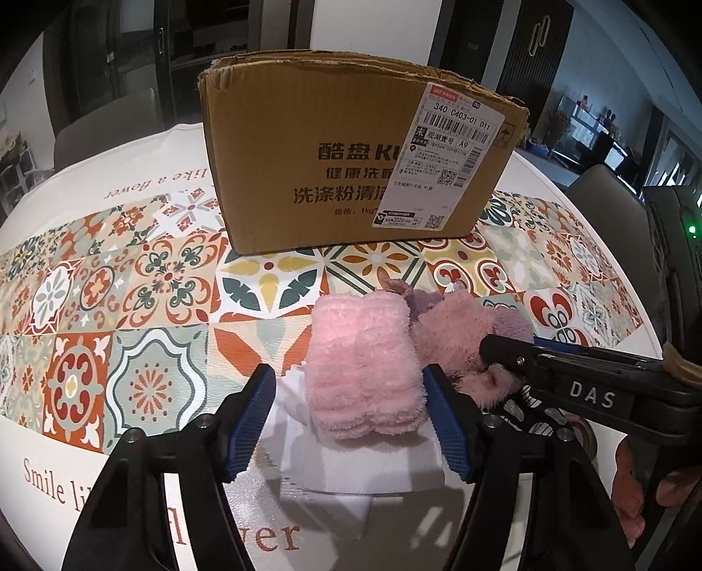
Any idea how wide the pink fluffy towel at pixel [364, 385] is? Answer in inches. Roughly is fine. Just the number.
2
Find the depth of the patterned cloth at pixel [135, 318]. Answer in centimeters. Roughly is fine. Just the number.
16
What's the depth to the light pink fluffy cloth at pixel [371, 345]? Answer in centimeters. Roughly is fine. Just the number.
11
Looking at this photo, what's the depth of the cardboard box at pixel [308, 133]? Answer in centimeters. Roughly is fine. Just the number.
14
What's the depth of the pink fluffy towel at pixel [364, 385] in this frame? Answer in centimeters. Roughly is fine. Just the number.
10
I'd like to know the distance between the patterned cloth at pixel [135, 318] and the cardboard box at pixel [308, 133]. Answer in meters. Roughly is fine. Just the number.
0.19
